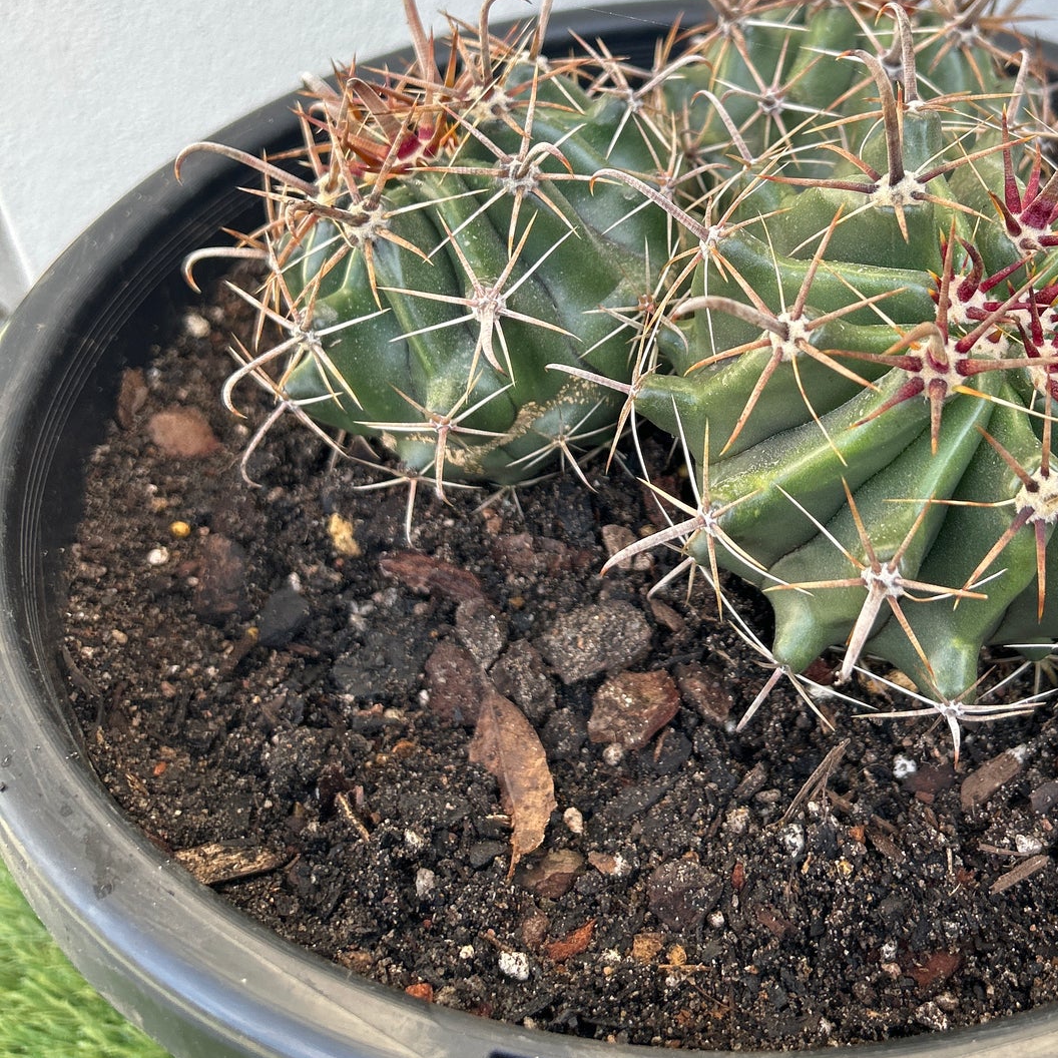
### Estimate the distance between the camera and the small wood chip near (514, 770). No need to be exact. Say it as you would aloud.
thirty-nine centimetres

